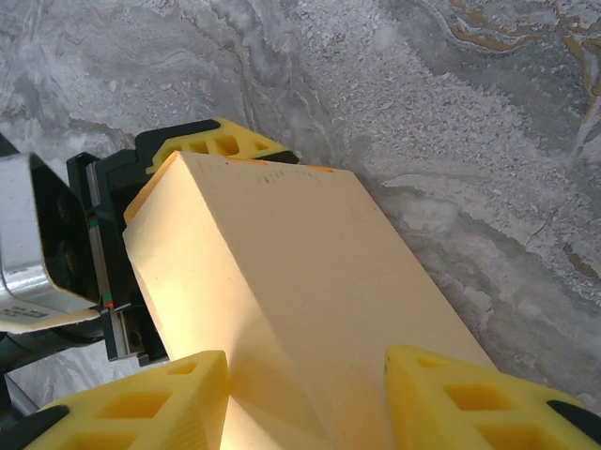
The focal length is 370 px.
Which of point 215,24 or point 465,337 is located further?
point 215,24

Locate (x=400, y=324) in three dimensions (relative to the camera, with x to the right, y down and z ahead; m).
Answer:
(0.033, 0.033, 0.123)

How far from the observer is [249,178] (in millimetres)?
123

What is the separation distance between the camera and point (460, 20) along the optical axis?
164 mm

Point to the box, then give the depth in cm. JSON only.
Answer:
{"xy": [282, 271], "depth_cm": 10.4}

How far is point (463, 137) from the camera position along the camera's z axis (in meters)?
0.16

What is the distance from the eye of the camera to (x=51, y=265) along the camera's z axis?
98 millimetres

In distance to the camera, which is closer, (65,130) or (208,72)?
(208,72)

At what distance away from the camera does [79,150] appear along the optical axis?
14.57 inches

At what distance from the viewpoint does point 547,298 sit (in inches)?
5.73

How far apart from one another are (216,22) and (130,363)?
0.928 ft

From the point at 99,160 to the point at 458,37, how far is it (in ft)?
0.56

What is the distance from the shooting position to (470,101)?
162 millimetres

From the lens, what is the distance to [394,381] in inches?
3.35

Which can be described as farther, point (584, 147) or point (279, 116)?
point (279, 116)

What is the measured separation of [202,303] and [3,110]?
57.4cm

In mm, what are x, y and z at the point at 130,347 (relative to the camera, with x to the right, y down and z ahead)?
(-69, 49, 147)

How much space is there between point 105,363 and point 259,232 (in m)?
0.31
